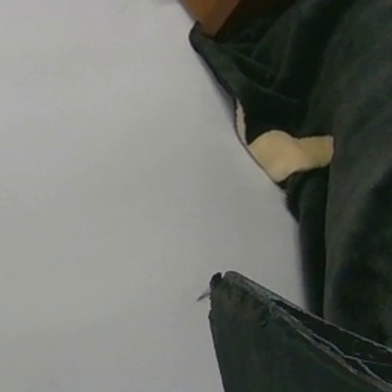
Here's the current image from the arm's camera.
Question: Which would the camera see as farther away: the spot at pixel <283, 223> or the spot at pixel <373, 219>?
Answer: spot at pixel <283, 223>

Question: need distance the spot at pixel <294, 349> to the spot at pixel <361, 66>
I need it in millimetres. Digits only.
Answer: 329

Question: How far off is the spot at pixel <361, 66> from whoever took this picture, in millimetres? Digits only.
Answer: 412

